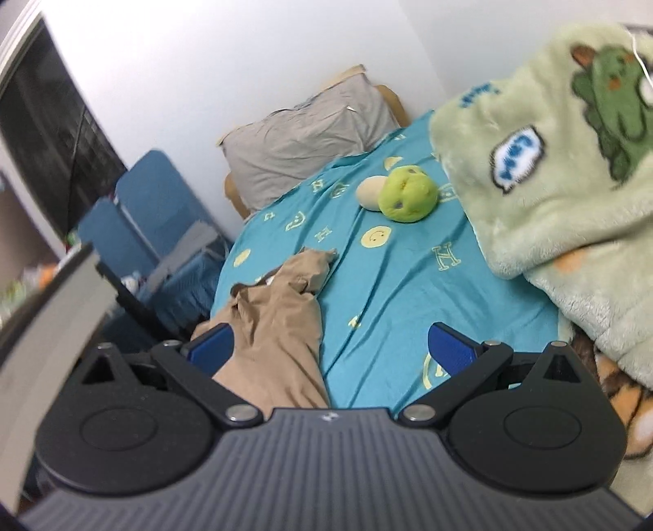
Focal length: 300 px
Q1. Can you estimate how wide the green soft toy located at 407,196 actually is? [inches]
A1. 4.3 in.

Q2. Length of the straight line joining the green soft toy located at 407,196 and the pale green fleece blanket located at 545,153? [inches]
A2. 13.5 in.

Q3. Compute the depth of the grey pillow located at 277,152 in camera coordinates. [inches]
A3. 43.3 in.

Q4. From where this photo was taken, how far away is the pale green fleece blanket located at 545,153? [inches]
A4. 9.5 in.

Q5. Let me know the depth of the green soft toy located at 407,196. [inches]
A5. 22.7 in.

